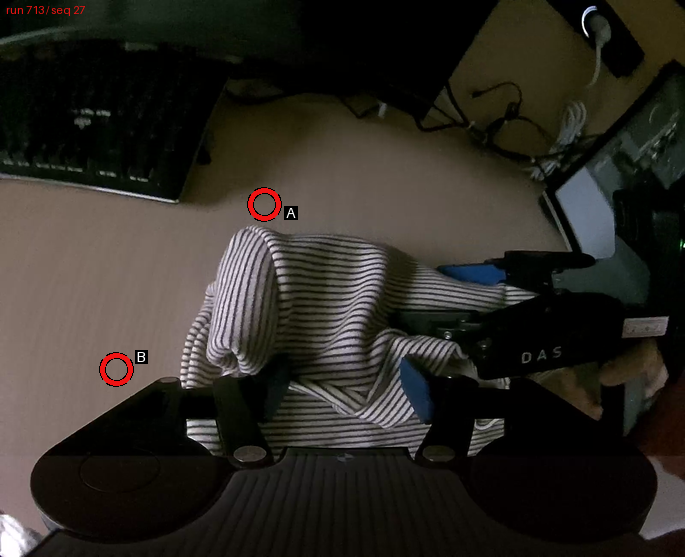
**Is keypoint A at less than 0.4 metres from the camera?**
yes

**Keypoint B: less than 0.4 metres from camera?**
yes

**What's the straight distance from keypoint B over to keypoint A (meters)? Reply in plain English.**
That's roughly 0.151 metres.

